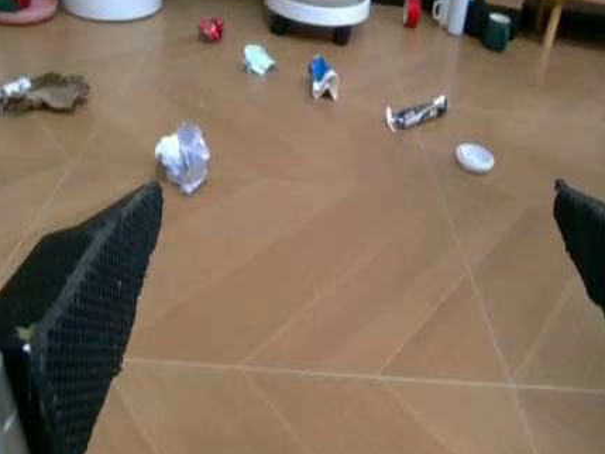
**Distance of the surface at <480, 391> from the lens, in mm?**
659 mm

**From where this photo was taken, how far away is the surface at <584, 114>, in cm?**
135.1 cm

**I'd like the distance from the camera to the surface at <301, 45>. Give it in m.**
1.528 m

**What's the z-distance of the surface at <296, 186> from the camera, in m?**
0.962 m

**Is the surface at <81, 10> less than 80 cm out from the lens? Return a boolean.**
false

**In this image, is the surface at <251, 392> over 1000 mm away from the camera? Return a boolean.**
false

